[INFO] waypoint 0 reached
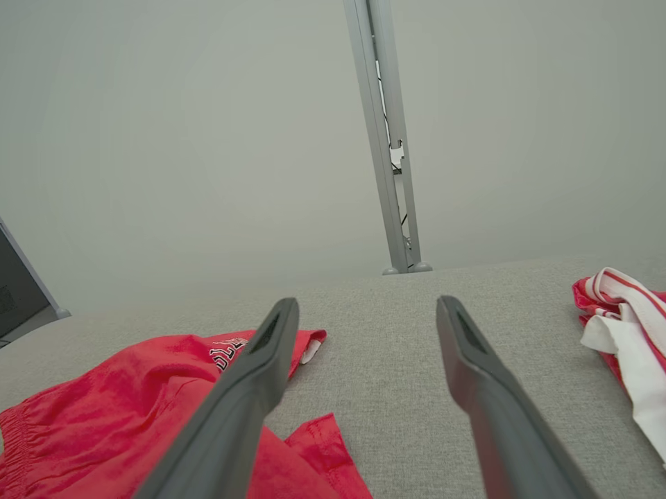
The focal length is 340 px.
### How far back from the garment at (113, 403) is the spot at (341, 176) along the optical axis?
0.391 metres

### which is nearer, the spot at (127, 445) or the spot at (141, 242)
the spot at (127, 445)

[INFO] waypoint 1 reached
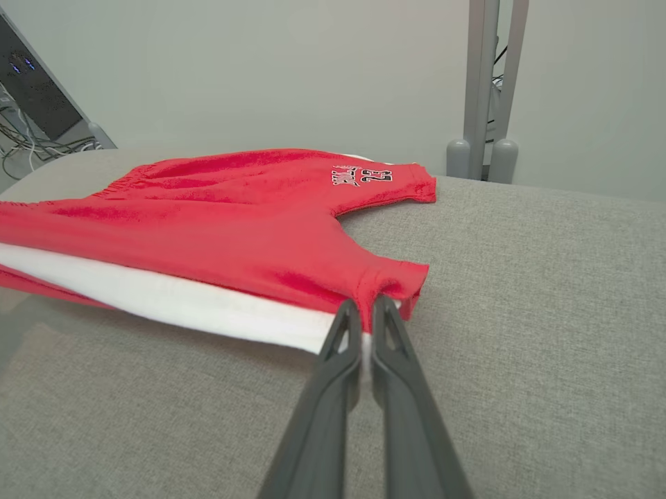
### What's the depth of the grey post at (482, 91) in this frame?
0.485 metres

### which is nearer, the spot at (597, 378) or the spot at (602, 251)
the spot at (597, 378)

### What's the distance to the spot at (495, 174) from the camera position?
0.566 metres

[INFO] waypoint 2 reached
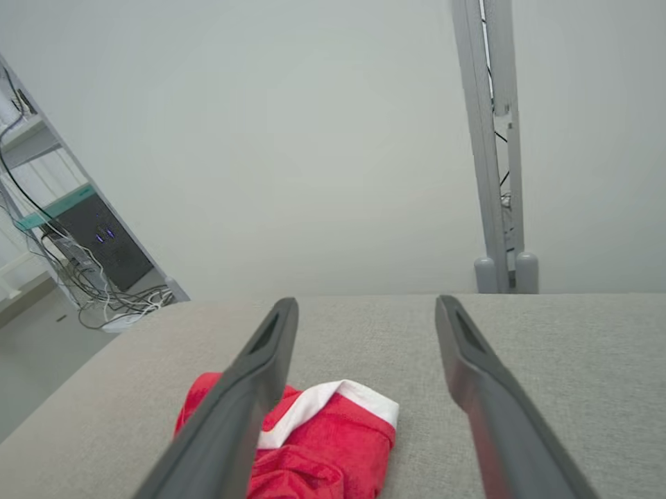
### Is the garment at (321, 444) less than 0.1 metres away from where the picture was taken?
nope

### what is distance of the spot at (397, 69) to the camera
0.529 metres

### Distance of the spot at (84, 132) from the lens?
0.903 metres

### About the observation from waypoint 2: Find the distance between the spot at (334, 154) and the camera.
0.654 metres

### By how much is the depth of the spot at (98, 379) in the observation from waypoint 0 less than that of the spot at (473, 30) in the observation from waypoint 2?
0.128 metres

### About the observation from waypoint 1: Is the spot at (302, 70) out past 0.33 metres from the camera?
yep

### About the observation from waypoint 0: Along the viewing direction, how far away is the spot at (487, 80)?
0.578 metres

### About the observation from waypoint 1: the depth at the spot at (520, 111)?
0.484 metres

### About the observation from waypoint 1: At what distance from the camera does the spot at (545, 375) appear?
0.186 metres

